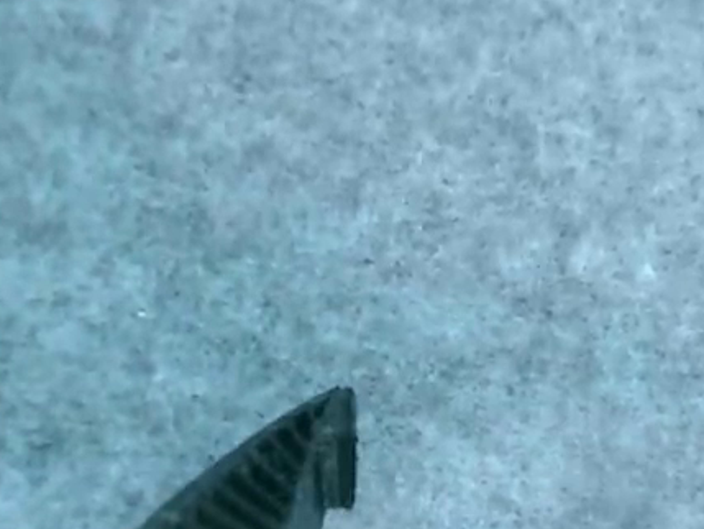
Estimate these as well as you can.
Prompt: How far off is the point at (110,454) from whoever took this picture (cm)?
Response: 13 cm

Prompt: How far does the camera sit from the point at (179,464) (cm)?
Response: 13 cm

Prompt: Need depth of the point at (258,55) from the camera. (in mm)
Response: 133 mm

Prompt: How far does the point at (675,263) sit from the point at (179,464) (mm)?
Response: 93 mm

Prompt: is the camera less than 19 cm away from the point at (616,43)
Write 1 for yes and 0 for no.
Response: 1

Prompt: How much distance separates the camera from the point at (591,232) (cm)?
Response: 13 cm

